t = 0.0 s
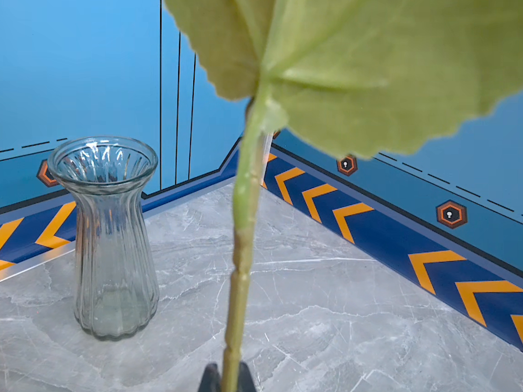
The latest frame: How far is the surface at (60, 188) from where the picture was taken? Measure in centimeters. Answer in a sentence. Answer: I'd say 44.8 cm.
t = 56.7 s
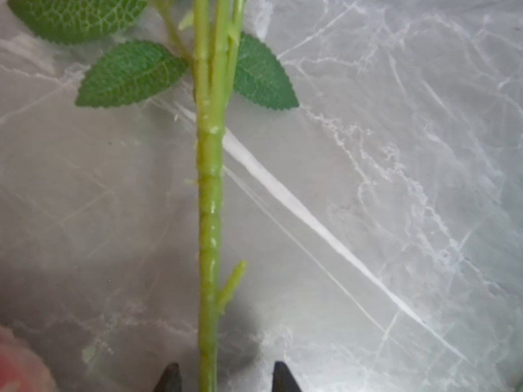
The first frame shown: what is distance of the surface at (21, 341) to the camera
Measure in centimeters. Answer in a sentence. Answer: Its depth is about 33.3 cm.
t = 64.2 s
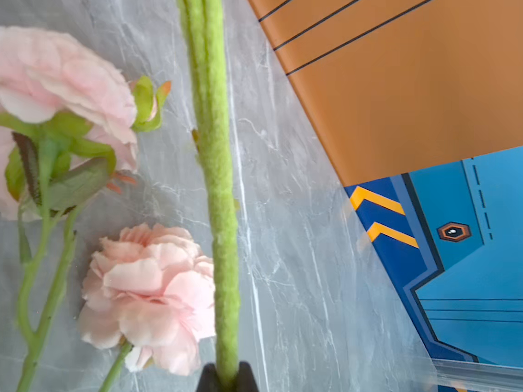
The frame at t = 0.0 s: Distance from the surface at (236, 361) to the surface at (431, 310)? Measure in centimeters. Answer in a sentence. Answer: It comes to 53.8 cm.
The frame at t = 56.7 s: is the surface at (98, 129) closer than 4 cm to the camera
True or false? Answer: False.
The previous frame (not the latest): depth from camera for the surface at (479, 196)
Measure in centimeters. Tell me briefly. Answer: Around 12.8 cm.
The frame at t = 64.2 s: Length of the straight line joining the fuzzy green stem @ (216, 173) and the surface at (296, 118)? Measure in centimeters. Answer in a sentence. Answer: They're about 33.2 cm apart.
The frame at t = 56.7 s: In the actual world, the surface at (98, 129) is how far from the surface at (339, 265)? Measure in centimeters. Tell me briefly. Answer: About 9.2 cm apart.
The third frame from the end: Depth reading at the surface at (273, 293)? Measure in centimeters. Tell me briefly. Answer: Depth: 47.8 cm.
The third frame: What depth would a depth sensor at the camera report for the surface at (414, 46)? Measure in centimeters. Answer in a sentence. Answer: That's 37.4 cm.
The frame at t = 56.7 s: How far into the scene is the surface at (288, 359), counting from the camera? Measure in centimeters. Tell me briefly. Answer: Roughly 10.8 cm.
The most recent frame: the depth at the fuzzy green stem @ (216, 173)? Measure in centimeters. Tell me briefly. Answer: Depth: 7.2 cm.
